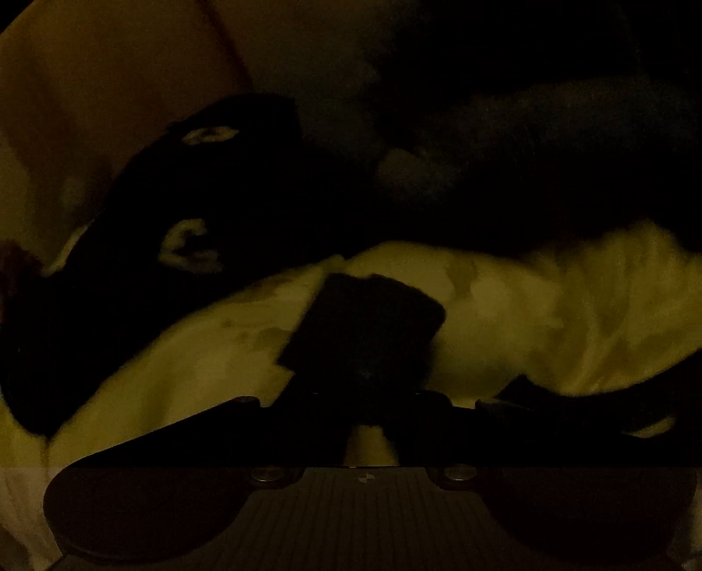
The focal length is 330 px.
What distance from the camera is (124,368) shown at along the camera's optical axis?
0.18m

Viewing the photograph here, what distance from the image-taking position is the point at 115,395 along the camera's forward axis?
0.535 ft

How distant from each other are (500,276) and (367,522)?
0.18m

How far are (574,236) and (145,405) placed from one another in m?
0.31

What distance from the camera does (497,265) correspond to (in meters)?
0.20

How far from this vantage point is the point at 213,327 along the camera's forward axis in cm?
19.4

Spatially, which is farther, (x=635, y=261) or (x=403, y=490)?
(x=635, y=261)

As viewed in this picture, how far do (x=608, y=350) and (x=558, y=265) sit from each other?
0.228 feet

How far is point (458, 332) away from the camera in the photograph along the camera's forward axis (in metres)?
0.17

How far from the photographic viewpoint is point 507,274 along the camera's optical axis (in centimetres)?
19.3

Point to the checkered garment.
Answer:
(364, 325)

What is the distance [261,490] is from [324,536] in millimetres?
17

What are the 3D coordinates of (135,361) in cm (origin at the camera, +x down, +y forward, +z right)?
(4.5, 17.8, -15.0)

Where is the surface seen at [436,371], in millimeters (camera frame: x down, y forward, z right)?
(40, 163, 39)

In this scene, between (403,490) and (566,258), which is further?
(566,258)

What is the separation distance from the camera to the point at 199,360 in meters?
0.18

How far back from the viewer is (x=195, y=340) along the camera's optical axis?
0.19m
